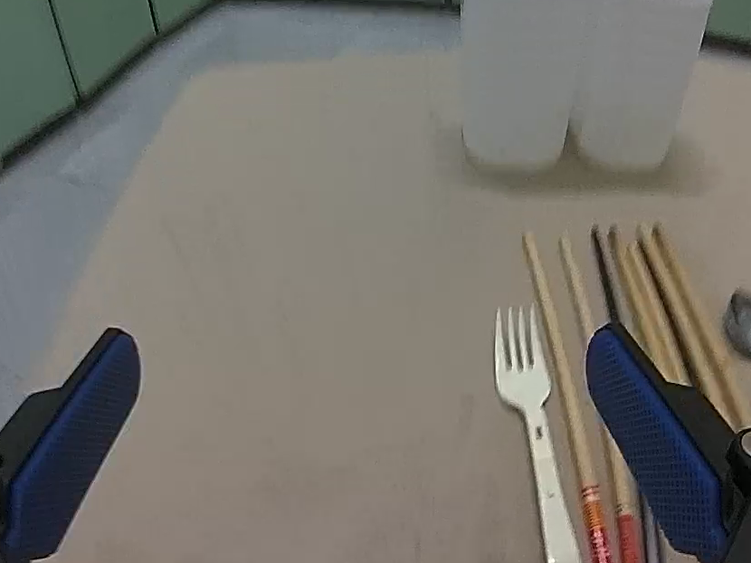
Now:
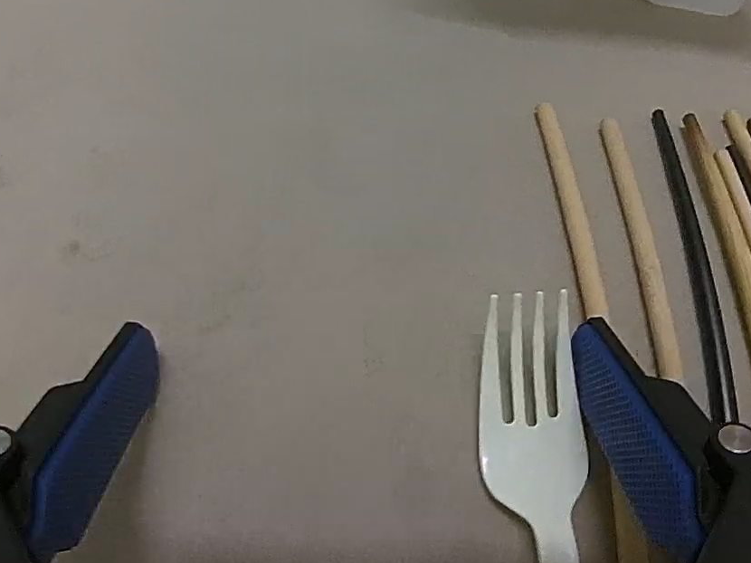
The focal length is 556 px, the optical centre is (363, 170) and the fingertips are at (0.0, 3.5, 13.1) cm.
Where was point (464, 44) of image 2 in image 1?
[484, 202]
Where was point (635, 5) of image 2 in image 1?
[594, 170]
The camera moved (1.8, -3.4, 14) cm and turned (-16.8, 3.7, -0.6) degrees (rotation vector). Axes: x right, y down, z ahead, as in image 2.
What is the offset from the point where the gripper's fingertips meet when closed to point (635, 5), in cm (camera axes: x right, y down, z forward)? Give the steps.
Same point in image 1: (594, 170)
Lens distortion: too large to triangulate
Depth ≈ 19.4 cm
Right of the camera ≈ 10.8 cm
Down from the camera ≈ -6.5 cm
Offset = (right, down, depth) − fingertips = (10.8, -6.5, 19.4) − (0.0, 3.5, 13.1) = (10.8, -10.0, 6.3) cm
Between the fingers? no
